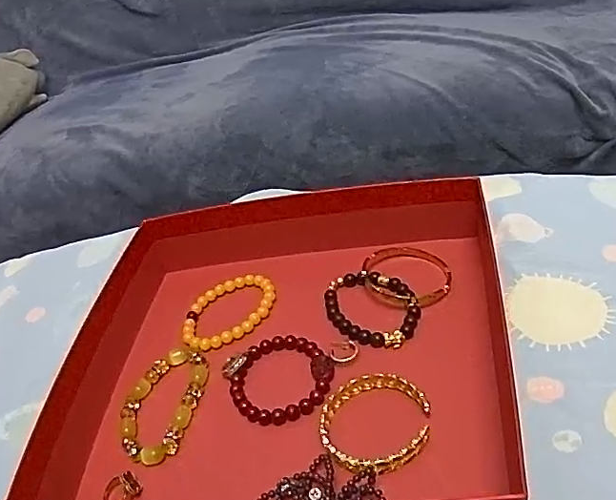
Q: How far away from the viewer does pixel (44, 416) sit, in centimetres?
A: 28.7 cm.
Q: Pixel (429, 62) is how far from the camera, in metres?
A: 0.876 m.
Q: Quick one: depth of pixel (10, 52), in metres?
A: 1.287 m.
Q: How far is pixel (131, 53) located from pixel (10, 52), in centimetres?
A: 32.0 cm.
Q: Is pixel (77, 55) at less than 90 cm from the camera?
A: No.
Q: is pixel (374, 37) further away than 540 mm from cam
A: Yes.
